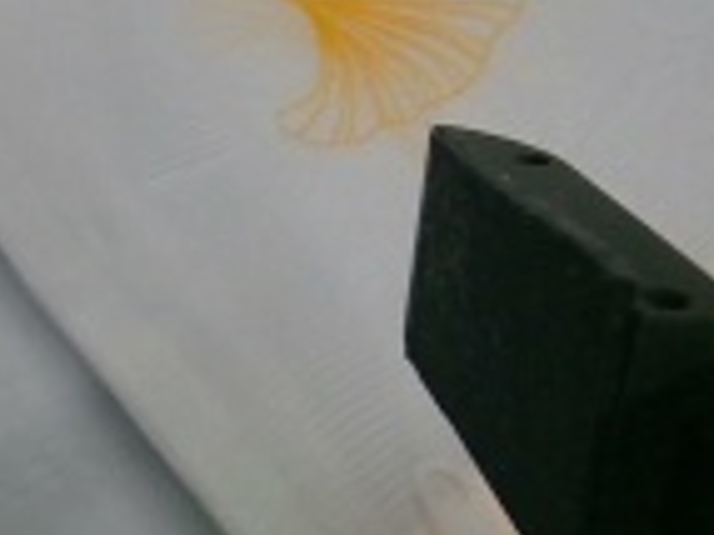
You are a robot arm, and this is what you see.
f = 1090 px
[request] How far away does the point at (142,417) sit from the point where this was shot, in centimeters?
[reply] 13.8 cm.
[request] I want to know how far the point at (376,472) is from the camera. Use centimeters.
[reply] 14.3 cm.
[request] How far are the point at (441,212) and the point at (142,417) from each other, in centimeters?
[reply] 5.1 cm.
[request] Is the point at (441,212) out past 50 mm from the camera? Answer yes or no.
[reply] Yes.
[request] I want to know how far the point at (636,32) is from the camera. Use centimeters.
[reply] 19.4 cm.
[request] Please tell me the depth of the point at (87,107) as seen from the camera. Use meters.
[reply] 0.160 m.
